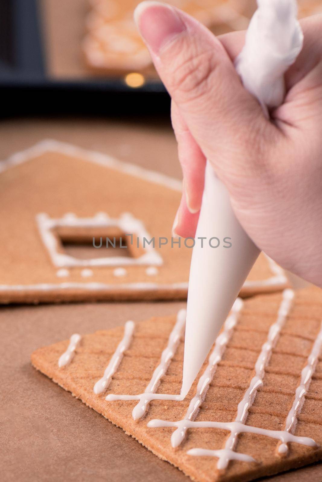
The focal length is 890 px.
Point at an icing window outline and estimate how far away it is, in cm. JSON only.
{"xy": [90, 223], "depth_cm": 35.3}
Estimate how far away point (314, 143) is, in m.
0.20
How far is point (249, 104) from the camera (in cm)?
19.9
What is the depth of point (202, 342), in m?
0.23
